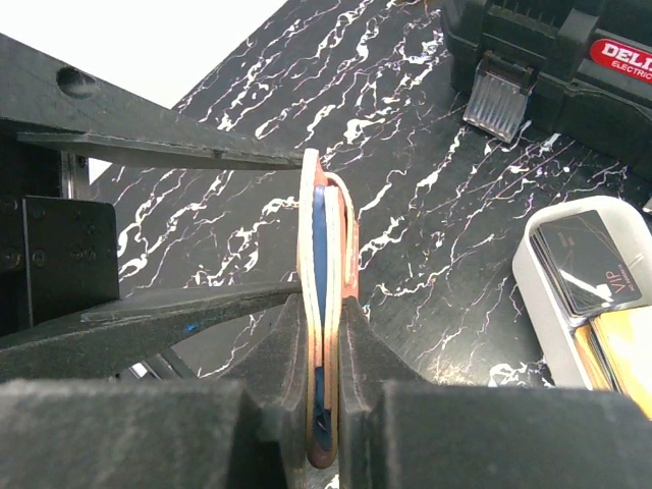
* **distance from camera to the red label located at (636,62) (centimetres):** 38.2
* **the dark card located at (585,255) depth value (centimetres):** 38.9
* **camera depth of the black toolbox located at (531,25) (centimetres):** 41.8
* **measured depth of the spot at pixel (318,139) (centimetres):** 58.8
* **closest between the spot at pixel (439,166) and the white tray located at (550,336):** white tray located at (550,336)
